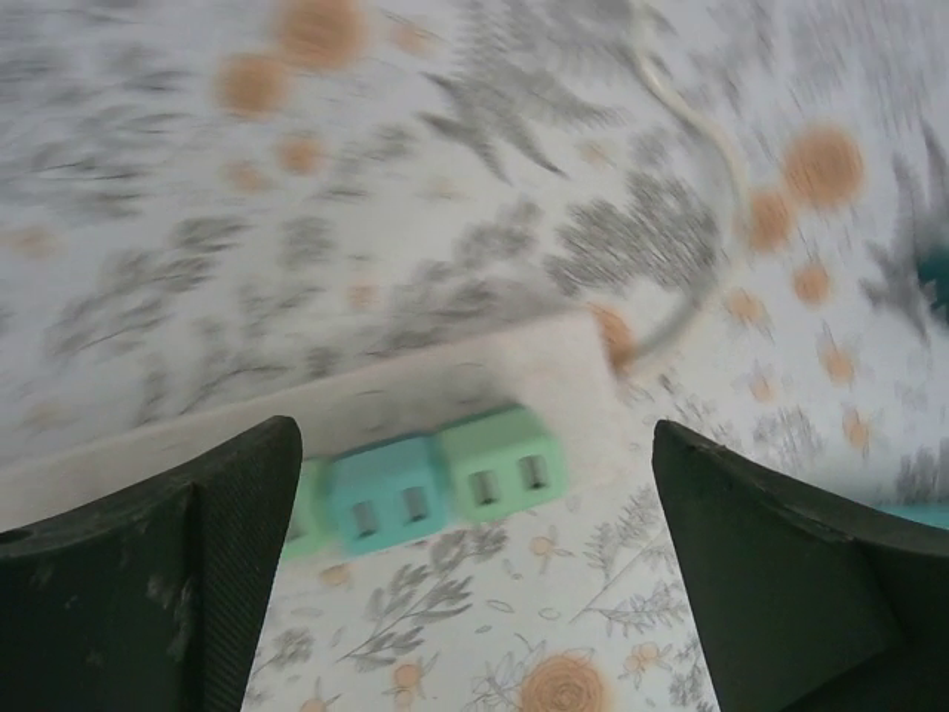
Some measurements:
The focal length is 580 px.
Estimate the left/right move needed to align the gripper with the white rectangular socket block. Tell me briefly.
Maybe 3.0 centimeters right.
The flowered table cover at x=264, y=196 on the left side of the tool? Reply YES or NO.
YES
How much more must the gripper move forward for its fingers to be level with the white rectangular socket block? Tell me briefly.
Around 7.6 centimeters to go.
